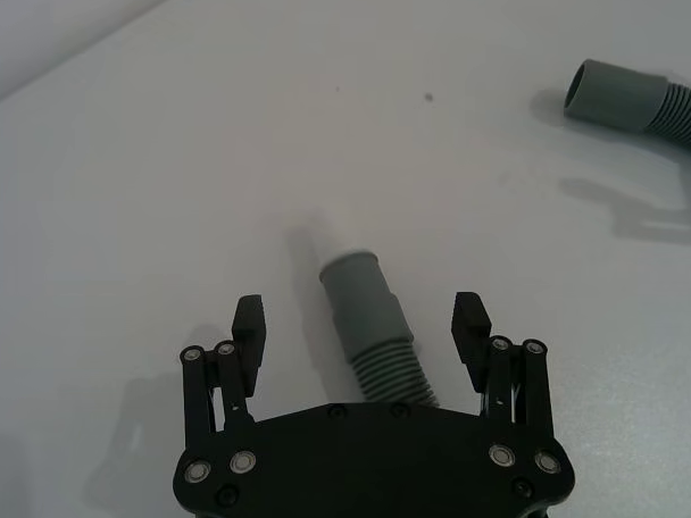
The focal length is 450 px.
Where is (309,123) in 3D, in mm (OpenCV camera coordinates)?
(-17, -65, 213)

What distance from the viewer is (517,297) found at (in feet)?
0.611

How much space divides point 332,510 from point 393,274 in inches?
4.25

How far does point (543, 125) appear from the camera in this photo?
0.240 m

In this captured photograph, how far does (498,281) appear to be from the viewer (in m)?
0.189

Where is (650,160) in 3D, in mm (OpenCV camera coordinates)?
(162, -52, 236)

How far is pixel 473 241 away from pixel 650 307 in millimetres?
81

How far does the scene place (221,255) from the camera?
176 millimetres

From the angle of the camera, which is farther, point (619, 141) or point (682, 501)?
point (619, 141)

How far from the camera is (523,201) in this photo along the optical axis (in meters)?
0.212

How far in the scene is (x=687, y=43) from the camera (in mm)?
298

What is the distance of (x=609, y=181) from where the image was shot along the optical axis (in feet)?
0.738

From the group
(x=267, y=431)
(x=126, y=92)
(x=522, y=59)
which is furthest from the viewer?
(x=522, y=59)

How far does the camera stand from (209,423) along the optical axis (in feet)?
0.389

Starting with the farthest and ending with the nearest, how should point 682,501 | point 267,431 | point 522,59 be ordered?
point 522,59 → point 682,501 → point 267,431

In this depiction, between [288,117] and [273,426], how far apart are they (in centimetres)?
15.3

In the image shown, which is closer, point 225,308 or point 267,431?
point 267,431

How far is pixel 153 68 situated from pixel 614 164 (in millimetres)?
237

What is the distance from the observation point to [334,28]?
0.248 metres

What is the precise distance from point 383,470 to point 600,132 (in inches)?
9.07

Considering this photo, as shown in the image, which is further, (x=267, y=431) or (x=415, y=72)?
(x=415, y=72)

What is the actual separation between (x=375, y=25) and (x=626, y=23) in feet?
0.585

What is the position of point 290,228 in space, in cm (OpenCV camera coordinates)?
(-2.3, -1.2, 18.6)
